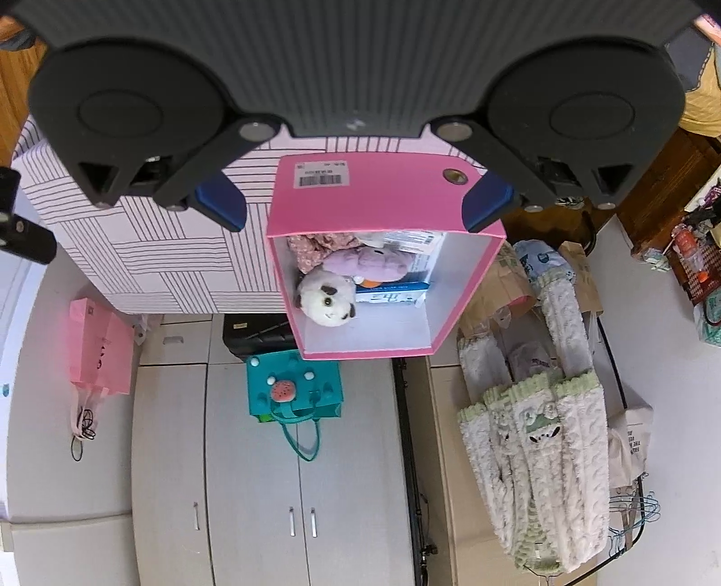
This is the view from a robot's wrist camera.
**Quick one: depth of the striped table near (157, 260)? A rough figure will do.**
~17 in

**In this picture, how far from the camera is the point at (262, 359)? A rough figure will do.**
~41 in

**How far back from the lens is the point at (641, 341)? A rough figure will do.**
~40 in

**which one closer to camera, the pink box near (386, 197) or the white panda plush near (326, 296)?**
the pink box

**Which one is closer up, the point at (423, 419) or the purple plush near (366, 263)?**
the purple plush near (366, 263)

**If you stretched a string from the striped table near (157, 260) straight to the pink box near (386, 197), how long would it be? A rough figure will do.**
~14 in

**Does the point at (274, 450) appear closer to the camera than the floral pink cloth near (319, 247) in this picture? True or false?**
false

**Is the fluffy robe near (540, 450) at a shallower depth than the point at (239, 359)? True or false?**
true

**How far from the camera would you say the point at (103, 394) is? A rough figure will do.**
~34 in

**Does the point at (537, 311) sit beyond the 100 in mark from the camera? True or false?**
false

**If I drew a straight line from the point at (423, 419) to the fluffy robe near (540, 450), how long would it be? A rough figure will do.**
~23 in

